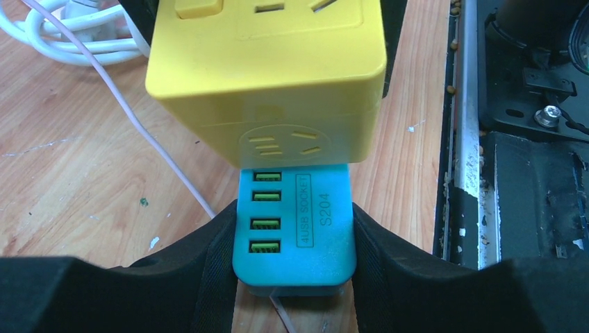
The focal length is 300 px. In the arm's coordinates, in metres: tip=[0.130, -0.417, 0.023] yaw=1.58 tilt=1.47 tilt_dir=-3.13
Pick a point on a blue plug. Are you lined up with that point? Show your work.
Blue plug: pixel (293, 246)
Where the gripper would land if it went straight down: (298, 206)
Offset right in the picture: about -0.001 m
Offset up in the picture: about -0.028 m
Picture right, in the arm's axes = (cos(yaw), sin(yaw)) = (cos(1.58), sin(1.58)) = (-0.009, 1.000)
Picture up, in the arm's axes = (-sin(yaw), cos(yaw)) = (-1.000, -0.009)
Move = offset right * picture right + offset up * picture up = -0.001 * (-0.009, 1.000) + (-0.028) * (-1.000, -0.009) = (0.028, -0.001) m
New position = tip + move = (0.130, -0.417) + (0.028, -0.001) = (0.158, -0.418) m
Distance to move = sqrt(0.028^2 + (-0.001)^2) = 0.028 m
Lined up (within 0.02 m)? 0.028 >= 0.02, so no
